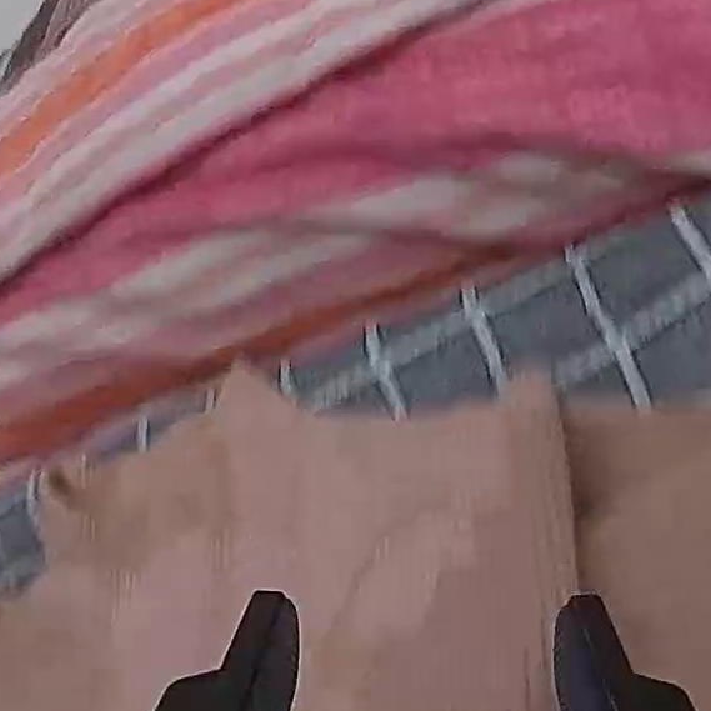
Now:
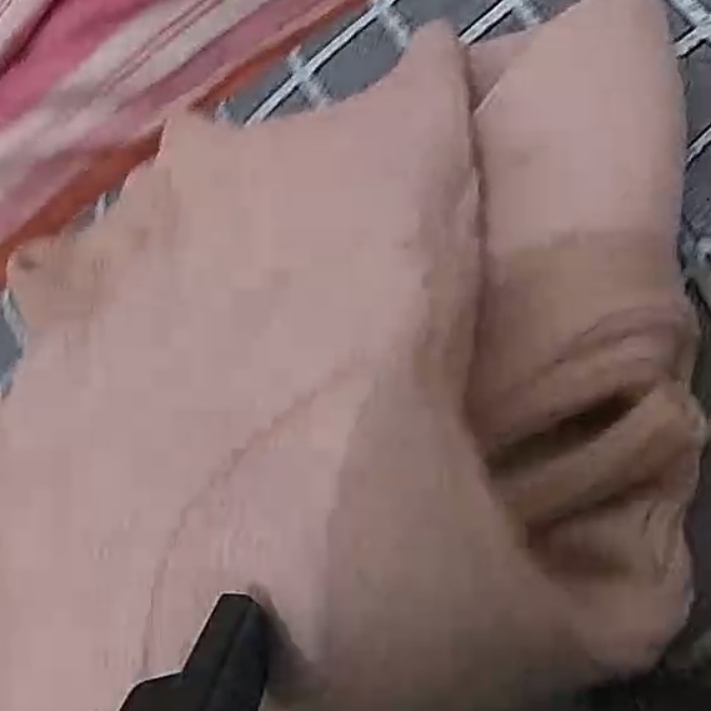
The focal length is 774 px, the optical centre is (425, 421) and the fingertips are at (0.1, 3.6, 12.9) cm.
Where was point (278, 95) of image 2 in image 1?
[350, 379]
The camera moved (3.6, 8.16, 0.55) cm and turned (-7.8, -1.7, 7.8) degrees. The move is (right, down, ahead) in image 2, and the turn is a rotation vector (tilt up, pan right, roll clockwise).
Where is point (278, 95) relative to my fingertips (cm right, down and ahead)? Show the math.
Same point in image 1: (350, 379)
Lens distortion: too large to triangulate
Depth ≈ 29.5 cm
Right of the camera ≈ -6.1 cm
Down from the camera ≈ -13.5 cm
Offset = (right, down, depth) - fingertips = (-6.1, -13.5, 29.5) - (0.1, 3.6, 12.9) = (-6.2, -17.1, 16.6) cm
If I closed now, would that point be between the fingertips? no
